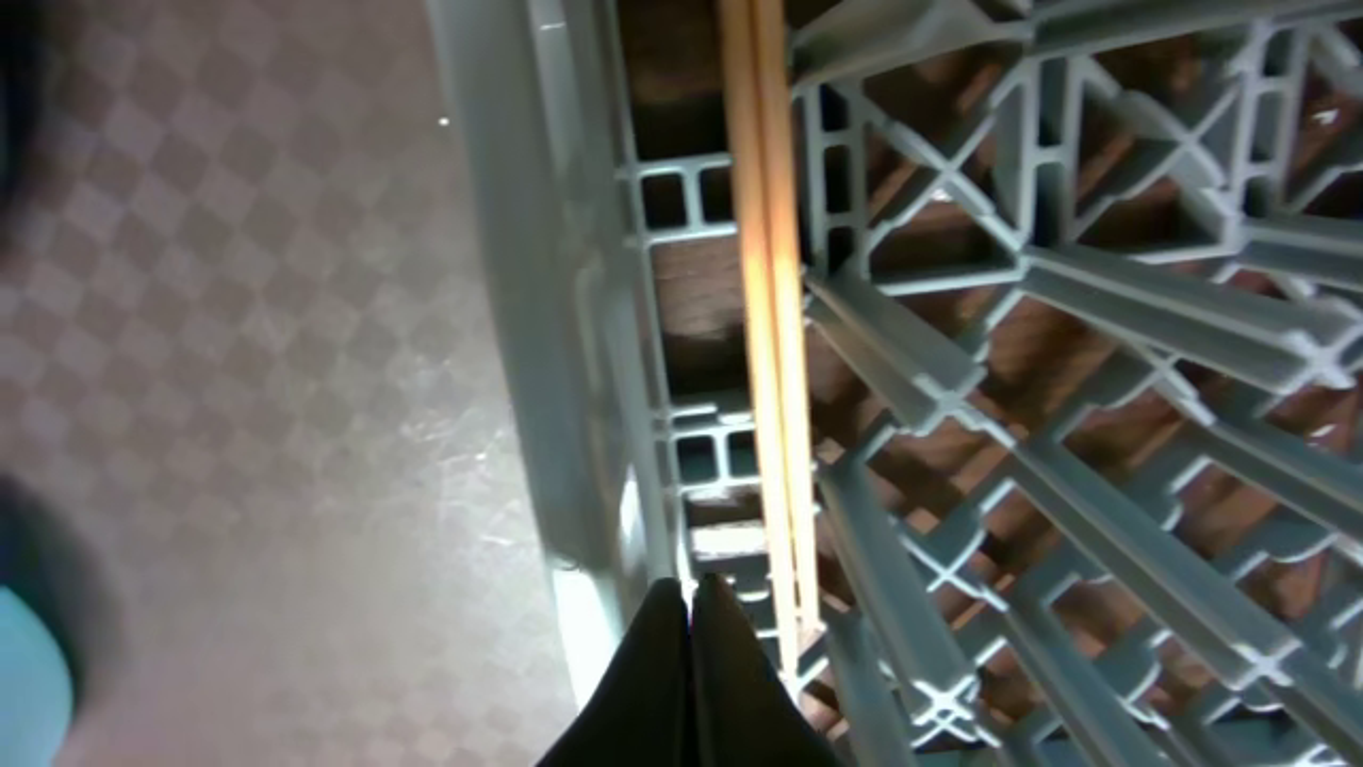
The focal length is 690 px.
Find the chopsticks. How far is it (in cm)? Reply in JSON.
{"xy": [765, 280], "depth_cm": 16.2}
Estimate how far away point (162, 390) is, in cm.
19.1
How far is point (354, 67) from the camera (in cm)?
16.5
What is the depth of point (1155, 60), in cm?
16.0
